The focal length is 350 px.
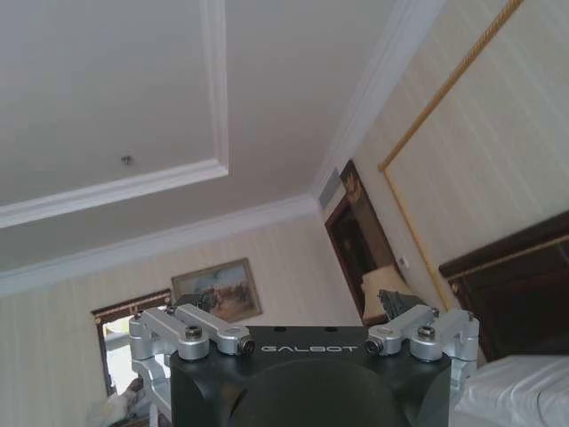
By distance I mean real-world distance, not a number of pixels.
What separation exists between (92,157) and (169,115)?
2.135 ft

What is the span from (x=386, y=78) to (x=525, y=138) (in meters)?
1.01

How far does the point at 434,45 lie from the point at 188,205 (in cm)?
241.0

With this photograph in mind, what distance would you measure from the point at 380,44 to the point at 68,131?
196.3 cm

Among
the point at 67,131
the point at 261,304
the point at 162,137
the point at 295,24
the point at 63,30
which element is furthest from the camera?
the point at 261,304

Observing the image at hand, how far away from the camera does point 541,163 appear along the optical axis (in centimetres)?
137.3

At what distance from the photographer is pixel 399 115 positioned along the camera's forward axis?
217.2cm

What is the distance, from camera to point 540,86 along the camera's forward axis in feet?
4.28

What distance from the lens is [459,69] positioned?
5.355ft

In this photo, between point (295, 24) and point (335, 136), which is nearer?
point (295, 24)

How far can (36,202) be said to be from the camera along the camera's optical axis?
2.63m

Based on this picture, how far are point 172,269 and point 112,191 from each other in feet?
3.76

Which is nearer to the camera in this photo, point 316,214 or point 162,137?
point 162,137

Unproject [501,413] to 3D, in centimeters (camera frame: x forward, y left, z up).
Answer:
(128.1, -82.2, -73.2)

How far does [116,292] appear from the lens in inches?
136.07

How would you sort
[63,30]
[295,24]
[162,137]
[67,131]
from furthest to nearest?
1. [162,137]
2. [67,131]
3. [295,24]
4. [63,30]

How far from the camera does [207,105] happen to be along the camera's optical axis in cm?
228.8

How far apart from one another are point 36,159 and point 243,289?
84.40 inches

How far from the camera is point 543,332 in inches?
59.52

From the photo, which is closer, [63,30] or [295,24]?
[63,30]

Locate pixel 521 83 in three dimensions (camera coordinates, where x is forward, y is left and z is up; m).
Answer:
(1.371, -0.959, 0.530)

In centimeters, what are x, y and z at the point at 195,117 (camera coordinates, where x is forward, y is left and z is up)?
(236.3, 58.0, 67.0)

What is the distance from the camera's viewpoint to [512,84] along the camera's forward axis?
1.41m
